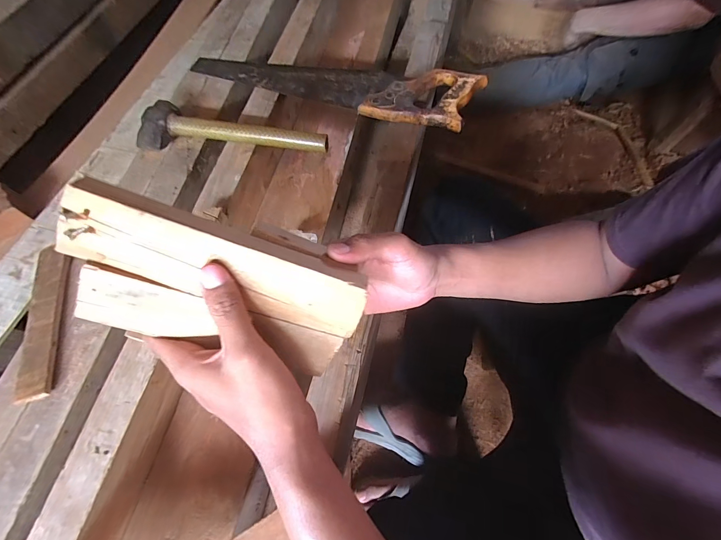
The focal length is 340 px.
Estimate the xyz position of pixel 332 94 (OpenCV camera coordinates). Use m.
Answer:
(-0.047, -0.294, 0.572)

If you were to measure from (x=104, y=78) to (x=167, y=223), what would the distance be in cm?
100.0

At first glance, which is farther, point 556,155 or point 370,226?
point 556,155

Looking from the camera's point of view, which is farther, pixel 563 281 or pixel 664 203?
pixel 563 281

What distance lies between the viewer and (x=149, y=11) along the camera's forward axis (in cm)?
94.1

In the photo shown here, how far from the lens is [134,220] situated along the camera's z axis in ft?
0.675

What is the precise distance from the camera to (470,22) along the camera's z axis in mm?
1191

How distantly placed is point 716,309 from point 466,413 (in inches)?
23.92

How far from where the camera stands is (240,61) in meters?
0.629

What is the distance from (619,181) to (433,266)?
3.297 ft

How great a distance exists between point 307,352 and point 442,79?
0.515m

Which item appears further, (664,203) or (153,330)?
(664,203)

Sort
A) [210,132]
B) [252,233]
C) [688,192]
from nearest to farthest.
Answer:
[252,233] → [688,192] → [210,132]

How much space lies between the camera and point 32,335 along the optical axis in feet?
1.343

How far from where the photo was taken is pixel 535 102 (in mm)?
1099

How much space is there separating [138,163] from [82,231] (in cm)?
40.7

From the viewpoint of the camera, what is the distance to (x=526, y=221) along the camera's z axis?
3.071ft

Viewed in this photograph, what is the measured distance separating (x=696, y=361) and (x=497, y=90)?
42.75 inches

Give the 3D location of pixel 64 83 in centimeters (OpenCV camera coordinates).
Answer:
(-69.6, -43.6, 80.2)

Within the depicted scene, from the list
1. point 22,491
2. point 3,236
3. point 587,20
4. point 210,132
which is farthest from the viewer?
point 587,20

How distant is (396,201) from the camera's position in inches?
19.49

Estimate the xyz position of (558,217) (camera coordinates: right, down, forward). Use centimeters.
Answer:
(55.3, -14.5, 94.3)

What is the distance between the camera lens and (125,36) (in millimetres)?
907
